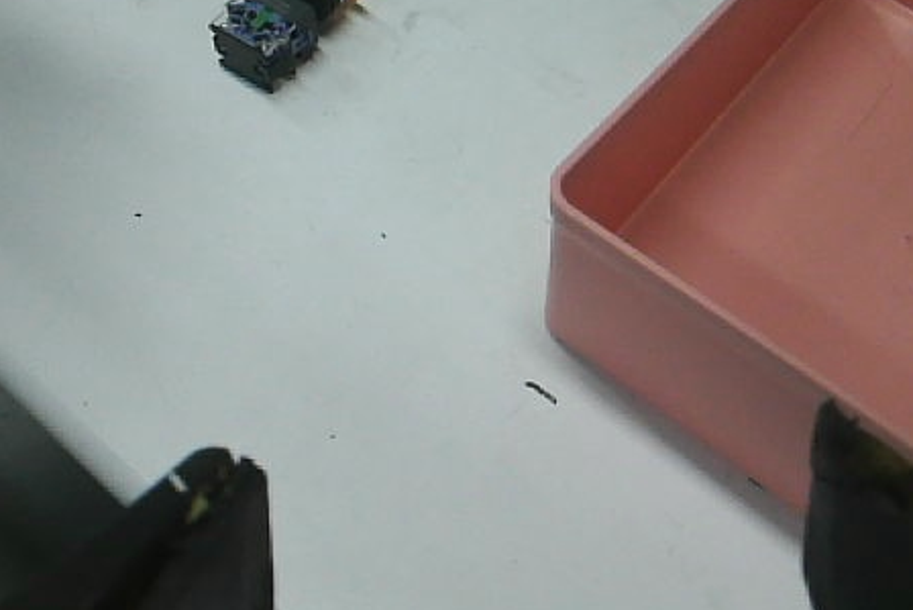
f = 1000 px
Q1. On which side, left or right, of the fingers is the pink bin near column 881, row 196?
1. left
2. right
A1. 2

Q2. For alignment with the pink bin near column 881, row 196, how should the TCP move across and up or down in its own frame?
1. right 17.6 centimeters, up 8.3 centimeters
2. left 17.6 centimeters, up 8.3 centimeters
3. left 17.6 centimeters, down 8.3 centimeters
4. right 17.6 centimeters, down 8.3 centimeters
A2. 4

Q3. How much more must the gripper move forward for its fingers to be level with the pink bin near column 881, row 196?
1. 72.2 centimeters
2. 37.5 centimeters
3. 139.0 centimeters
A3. 2

